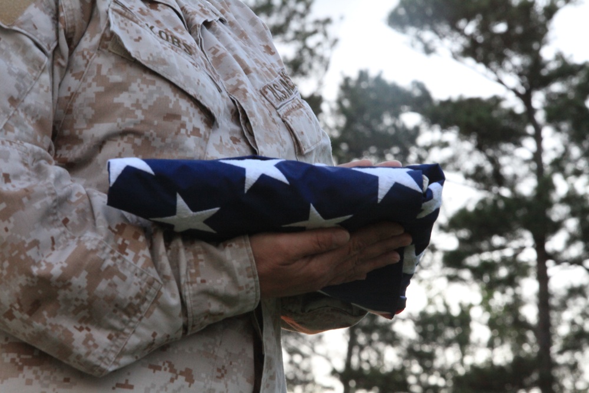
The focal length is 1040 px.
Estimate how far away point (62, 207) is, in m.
1.265
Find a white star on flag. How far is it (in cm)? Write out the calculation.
Location: (258, 169)
Edges: (221, 161), (285, 177)
Size in pixels = sqrt((285 - 221)**2 + (177 - 161)**2) = 66 px
Real size ~ 8.4 cm
Depth = focal length * real size / size in pixels = 1040 * 8.4 / 66 = 132.4 cm
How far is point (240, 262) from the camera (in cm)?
130.7
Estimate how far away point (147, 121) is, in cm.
137.3
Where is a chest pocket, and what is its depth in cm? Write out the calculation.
Location: (294, 112)
Edges: (274, 79), (315, 147)
Size in pixels = sqrt((315 - 274)**2 + (147 - 79)**2) = 79 px
Real size ~ 12.6 cm
Depth = focal length * real size / size in pixels = 1040 * 12.6 / 79 = 165.9 cm
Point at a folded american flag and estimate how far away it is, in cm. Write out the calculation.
Location: (287, 205)
Edges: (110, 180), (430, 229)
Size in pixels = sqrt((430 - 110)**2 + (229 - 180)**2) = 324 px
Real size ~ 40.8 cm
Depth = focal length * real size / size in pixels = 1040 * 40.8 / 324 = 131.0 cm
